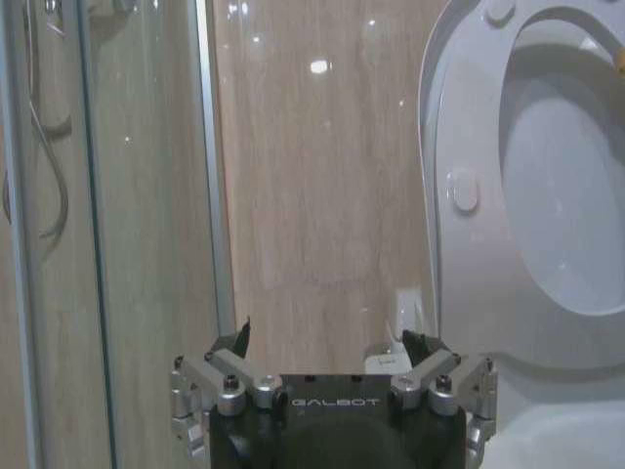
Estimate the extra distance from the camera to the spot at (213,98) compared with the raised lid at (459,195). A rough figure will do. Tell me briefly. Just about 34 centimetres.
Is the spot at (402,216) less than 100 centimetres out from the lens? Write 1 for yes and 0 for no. 1
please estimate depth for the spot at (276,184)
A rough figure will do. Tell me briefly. Around 72 centimetres.
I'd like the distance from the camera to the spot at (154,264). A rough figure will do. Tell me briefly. The depth is 74 centimetres.
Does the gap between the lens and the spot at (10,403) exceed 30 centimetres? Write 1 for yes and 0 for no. 1
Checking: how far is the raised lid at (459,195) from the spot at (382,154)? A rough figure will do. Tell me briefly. It comes to 34 centimetres.
